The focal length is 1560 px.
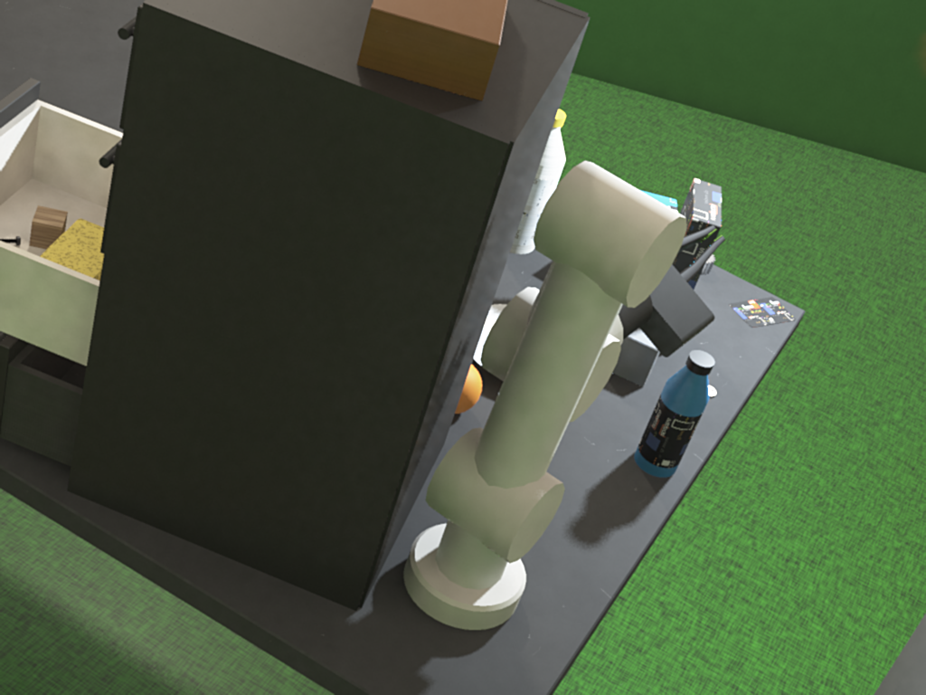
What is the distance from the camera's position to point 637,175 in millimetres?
4386

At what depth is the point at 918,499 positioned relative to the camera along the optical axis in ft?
11.541

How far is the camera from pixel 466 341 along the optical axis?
1513 millimetres

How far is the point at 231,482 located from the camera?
1488 millimetres

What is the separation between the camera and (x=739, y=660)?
2959 mm

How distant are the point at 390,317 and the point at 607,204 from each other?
210mm

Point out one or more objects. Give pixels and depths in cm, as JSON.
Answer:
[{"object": "bottle", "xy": [675, 417], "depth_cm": 177.2}]

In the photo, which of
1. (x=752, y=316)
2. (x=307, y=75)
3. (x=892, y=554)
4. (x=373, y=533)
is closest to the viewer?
(x=307, y=75)

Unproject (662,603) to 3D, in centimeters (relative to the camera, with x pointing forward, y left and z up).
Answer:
(302.7, -38.8, -49.7)

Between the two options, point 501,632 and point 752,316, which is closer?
point 501,632

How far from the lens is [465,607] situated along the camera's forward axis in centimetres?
152.9

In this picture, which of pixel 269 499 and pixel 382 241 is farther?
pixel 269 499

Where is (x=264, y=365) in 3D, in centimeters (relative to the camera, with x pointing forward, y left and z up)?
(140.1, 17.9, -1.6)

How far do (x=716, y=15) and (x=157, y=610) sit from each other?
276.0cm

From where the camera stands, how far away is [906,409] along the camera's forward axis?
380.0 cm

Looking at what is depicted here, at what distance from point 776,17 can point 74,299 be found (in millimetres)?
3568

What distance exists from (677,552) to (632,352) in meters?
1.305

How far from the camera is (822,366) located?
151.60 inches
